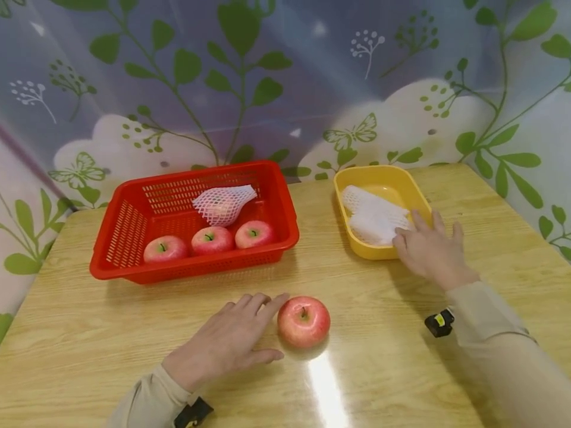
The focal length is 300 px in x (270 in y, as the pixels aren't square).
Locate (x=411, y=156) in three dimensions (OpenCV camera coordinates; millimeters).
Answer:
(302, -153, 730)

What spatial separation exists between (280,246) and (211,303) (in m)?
0.174

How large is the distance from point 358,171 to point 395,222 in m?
0.153

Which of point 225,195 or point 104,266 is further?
point 225,195

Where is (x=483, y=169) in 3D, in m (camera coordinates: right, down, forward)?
(0.453, -0.112, 0.705)

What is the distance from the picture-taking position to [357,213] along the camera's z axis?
22.84 inches

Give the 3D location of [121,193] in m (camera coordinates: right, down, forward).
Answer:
(-0.338, -0.047, 0.604)

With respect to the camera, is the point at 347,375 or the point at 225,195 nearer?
the point at 347,375

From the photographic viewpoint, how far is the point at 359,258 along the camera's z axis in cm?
57.1

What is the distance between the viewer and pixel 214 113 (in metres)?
0.573

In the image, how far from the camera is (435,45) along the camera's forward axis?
0.516 meters

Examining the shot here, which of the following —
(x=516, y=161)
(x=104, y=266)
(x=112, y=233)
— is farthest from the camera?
(x=516, y=161)

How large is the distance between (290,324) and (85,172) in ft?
1.909

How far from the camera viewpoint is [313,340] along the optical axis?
42.2cm

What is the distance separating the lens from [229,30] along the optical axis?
467 millimetres

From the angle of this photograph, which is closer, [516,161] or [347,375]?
[347,375]

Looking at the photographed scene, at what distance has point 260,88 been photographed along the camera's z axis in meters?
0.546

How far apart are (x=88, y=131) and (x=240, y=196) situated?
345 mm

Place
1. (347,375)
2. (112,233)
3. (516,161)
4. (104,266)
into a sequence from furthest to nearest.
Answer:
(516,161), (112,233), (104,266), (347,375)

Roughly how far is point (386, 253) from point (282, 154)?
32.5 cm

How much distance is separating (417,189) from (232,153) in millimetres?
398

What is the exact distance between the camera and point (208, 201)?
60.4cm

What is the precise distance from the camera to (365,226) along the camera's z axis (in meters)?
0.547
